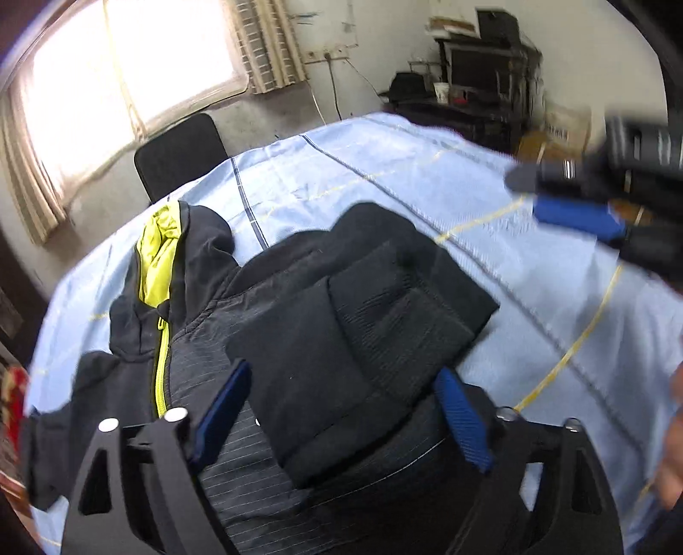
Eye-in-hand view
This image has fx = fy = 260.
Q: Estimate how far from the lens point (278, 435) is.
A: 0.116 m
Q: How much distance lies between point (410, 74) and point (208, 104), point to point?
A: 0.976 m
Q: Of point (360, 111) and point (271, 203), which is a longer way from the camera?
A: point (360, 111)
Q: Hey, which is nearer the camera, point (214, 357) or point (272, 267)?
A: point (214, 357)
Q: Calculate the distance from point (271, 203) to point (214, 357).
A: 0.221 m
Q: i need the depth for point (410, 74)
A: 0.949 m
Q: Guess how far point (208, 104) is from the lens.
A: 0.846 m
